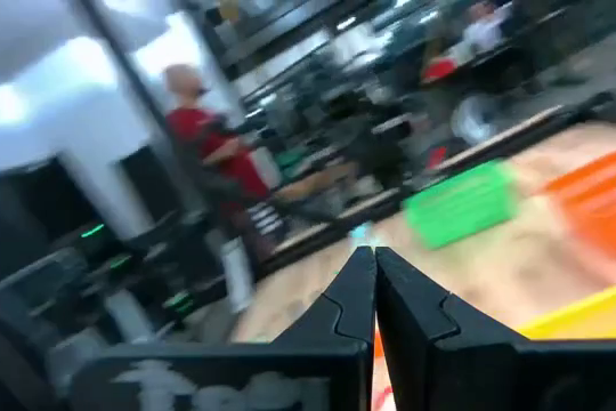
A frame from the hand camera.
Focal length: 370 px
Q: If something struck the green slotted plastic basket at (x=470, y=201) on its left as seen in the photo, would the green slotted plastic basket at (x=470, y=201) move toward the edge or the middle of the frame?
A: the edge
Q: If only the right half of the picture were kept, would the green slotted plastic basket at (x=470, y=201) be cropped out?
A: no
